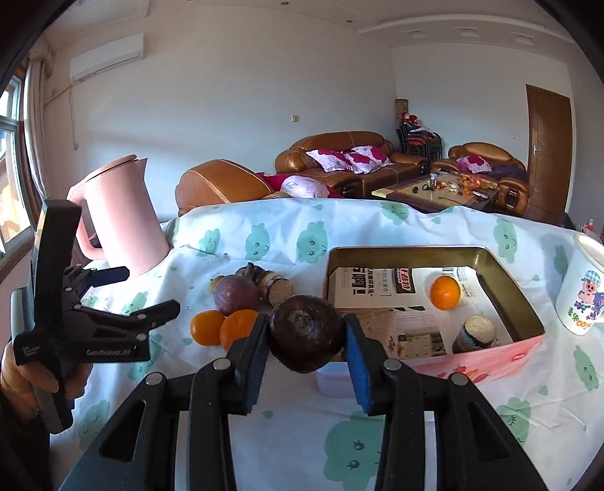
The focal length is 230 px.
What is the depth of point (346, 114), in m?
2.949
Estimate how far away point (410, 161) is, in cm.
297.5
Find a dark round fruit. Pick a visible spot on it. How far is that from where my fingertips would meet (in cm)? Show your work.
Where the fingertips would meet: at (306, 324), depth ≈ 12.9 cm
Dark round fruit: at (307, 333), depth ≈ 10.2 cm
Ahead = object depth - fingertip depth = 10.2 - 12.9 = -2.7 cm
Right of the fingertips ≈ 0.0 cm
Down from the fingertips ≈ -0.3 cm
Straight-line distance = √(ahead² + right² + down²) = √((-2.7)² + 0.0² + (-0.3)²) = 2.7 cm
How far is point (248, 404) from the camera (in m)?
0.064
